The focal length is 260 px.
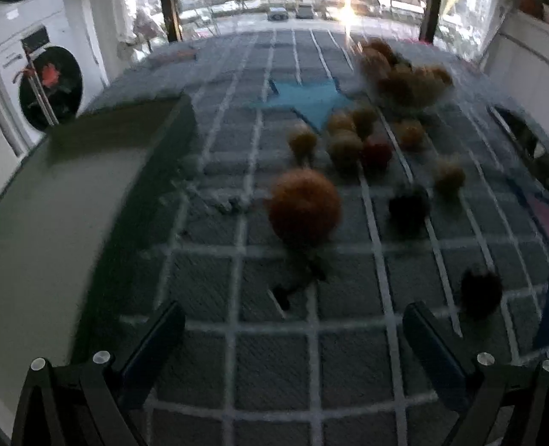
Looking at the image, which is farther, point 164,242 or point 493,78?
point 493,78

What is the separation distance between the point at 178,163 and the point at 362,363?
18.7 cm

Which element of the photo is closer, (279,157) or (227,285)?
(227,285)

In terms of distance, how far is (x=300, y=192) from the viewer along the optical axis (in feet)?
0.428

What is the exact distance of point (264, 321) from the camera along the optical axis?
122mm

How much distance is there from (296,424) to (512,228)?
0.659 ft

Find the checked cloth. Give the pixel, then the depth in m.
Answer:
(272, 365), 0.109 m

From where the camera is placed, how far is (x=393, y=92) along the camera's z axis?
220mm

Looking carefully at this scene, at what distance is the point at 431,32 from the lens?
1196 mm

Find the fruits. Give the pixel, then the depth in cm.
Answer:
[357, 140], 17.2 cm

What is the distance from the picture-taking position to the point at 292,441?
8.5cm

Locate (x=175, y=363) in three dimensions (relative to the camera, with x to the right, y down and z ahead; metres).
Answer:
(-0.049, 0.068, 0.109)

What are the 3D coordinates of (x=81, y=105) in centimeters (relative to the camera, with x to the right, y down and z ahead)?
(-119.3, -71.5, 116.4)

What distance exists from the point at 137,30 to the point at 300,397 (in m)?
1.745

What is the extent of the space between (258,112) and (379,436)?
0.868ft

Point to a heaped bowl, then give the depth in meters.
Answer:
(406, 78), 0.201 meters

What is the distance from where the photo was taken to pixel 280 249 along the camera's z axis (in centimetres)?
14.6

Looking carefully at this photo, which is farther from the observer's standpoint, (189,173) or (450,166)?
(189,173)

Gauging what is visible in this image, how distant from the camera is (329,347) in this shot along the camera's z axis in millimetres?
112

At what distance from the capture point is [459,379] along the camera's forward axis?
5.3 centimetres
